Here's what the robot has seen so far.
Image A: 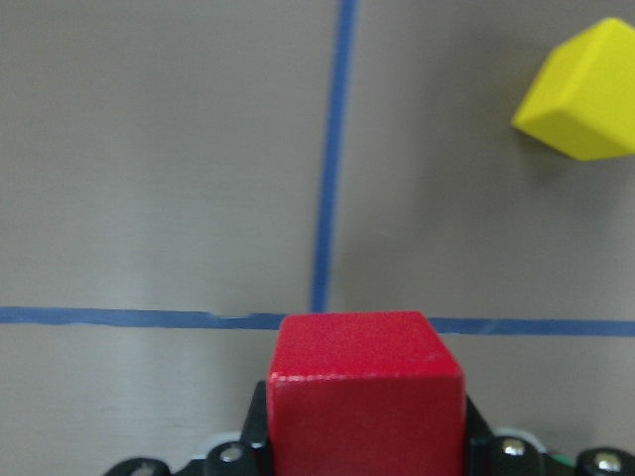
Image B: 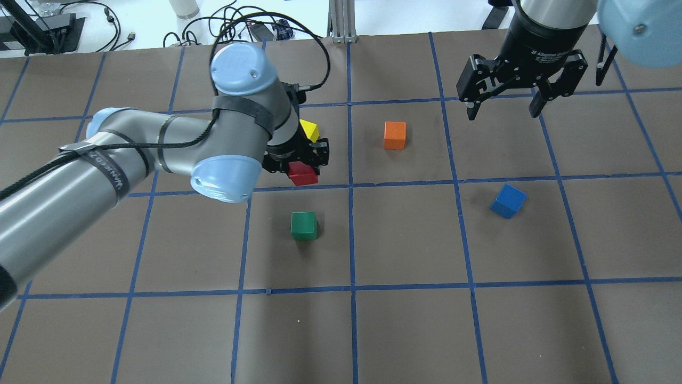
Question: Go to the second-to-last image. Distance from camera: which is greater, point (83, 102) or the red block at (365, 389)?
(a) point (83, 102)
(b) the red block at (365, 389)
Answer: a

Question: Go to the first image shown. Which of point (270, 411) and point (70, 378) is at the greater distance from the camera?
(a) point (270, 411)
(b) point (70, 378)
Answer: b

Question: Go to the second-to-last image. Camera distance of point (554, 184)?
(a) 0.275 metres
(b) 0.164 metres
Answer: a

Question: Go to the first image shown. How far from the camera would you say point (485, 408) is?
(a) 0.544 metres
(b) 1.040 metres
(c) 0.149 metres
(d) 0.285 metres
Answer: d

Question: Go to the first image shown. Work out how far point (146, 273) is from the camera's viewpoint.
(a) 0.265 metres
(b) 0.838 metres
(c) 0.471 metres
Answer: a

